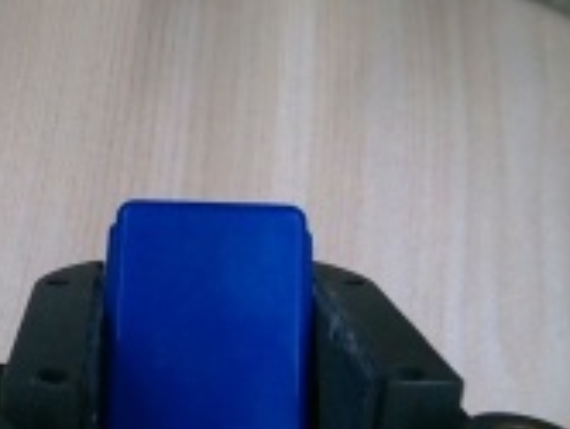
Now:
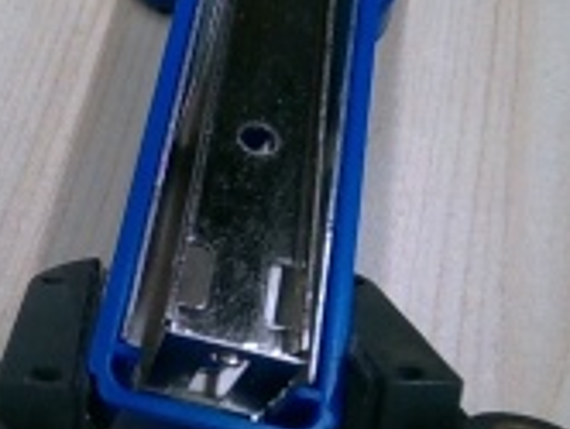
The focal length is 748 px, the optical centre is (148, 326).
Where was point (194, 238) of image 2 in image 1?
moved
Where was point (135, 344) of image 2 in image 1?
moved
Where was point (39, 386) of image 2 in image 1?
on the gripper
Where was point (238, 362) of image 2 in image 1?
moved
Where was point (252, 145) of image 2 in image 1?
out of view
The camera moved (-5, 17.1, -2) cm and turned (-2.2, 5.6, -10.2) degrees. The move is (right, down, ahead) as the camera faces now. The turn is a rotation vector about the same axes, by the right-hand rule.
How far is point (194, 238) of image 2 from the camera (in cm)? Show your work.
Same point in image 1: it moved, so can't triangulate
Depth ≈ 8.0 cm
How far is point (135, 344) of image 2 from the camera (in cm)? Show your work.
Same point in image 1: it moved, so can't triangulate
Depth ≈ 8.0 cm
